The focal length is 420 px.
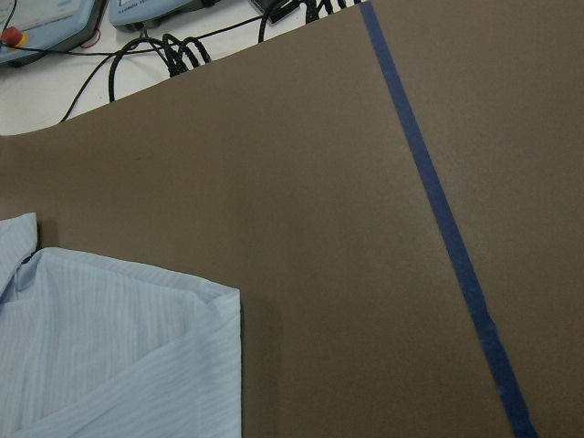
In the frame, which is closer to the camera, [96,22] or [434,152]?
[434,152]

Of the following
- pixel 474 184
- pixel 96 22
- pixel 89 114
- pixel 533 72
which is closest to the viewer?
pixel 474 184

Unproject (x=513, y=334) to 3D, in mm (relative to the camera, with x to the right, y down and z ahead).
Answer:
(113, 60, 216)

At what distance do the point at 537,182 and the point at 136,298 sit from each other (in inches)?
10.52

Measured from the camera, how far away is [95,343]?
28.9cm

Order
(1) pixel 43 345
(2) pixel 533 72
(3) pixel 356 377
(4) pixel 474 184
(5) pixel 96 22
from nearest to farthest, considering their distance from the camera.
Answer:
(3) pixel 356 377 < (4) pixel 474 184 < (2) pixel 533 72 < (1) pixel 43 345 < (5) pixel 96 22

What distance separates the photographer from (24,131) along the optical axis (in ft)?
1.974

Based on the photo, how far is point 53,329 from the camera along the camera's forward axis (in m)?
0.304

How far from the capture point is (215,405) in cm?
22.9

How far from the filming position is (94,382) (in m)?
0.275

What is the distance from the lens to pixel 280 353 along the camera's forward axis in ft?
0.811

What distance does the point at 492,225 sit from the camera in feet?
0.797

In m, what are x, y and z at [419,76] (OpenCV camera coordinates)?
(0.091, -0.102, 0.303)

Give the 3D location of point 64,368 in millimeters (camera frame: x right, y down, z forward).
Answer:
(-156, 103, 287)

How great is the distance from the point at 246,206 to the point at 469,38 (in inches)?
7.92

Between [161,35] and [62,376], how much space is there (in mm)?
483

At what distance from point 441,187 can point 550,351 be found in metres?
0.107

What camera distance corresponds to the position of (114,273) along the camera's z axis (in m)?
0.308

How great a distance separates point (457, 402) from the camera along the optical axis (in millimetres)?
210

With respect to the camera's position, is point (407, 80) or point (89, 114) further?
point (89, 114)

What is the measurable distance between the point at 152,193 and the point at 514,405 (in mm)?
276

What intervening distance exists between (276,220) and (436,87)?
0.145m
